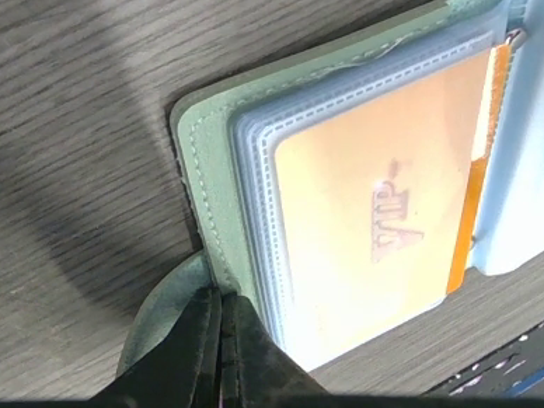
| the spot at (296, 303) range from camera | 148 mm. |
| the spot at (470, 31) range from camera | 122 mm. |
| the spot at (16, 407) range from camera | 33 mm. |
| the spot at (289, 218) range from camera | 127 mm. |
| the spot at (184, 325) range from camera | 113 mm. |
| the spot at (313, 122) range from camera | 113 mm. |
